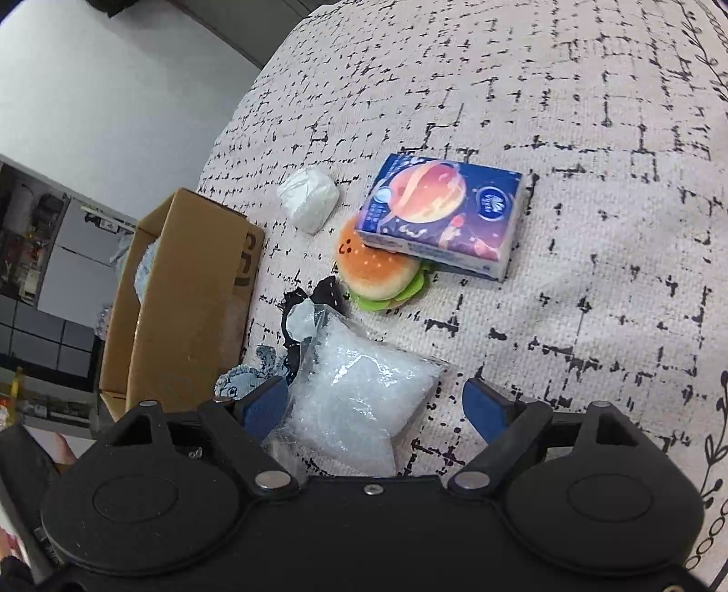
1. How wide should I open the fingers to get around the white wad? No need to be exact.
To fit around the white wad, the fingers should spread 4 cm.
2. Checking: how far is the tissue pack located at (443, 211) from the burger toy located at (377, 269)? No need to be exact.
The 3D distance between the tissue pack and the burger toy comes to 5 cm.
